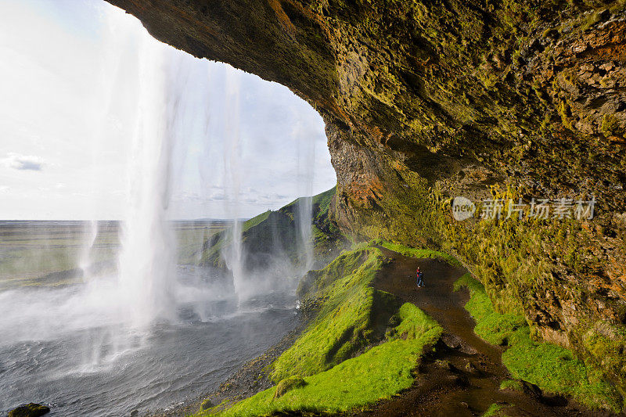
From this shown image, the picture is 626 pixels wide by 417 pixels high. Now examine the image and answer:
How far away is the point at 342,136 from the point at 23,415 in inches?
1249

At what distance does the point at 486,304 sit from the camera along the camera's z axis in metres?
18.5

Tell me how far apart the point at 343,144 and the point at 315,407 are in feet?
95.3

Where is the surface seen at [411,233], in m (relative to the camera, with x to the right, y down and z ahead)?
(12.12, 3.07, 30.83)

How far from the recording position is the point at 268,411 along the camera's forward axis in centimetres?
1030

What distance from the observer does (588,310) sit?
34.6 feet

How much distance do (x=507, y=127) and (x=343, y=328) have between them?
53.7ft

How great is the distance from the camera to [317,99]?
20000mm

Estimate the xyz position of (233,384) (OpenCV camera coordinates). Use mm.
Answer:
(-5845, 12957, 18531)

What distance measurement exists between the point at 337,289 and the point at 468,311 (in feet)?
49.0

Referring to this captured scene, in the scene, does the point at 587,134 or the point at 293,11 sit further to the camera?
the point at 293,11

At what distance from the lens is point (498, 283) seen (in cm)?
1684

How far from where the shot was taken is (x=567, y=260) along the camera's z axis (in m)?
11.0

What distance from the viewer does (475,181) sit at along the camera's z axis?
15.9 m

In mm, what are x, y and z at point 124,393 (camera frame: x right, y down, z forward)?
(-14177, 13913, 18891)

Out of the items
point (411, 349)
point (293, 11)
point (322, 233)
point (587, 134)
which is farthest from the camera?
point (322, 233)

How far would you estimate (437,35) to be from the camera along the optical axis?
27.3ft

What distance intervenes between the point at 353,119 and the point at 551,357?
16.9 m

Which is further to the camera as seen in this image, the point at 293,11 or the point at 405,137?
the point at 405,137

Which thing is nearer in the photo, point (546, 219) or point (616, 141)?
point (616, 141)

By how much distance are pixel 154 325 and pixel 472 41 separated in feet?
124

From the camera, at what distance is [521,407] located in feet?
28.4

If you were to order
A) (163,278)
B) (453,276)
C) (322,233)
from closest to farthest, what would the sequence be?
(453,276) → (163,278) → (322,233)
